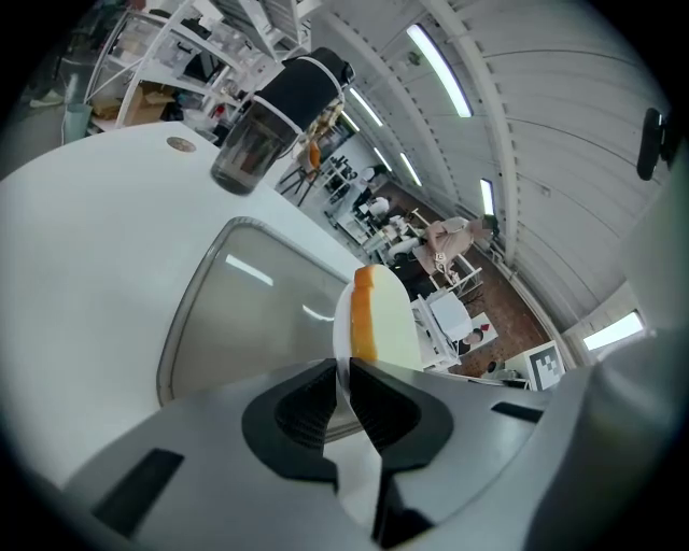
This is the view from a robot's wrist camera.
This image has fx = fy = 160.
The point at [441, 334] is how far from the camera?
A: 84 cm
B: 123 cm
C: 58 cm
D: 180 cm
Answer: B
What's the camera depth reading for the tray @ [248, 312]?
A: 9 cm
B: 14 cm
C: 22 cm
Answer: B
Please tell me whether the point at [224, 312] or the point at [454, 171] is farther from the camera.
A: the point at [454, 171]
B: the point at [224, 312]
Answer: A
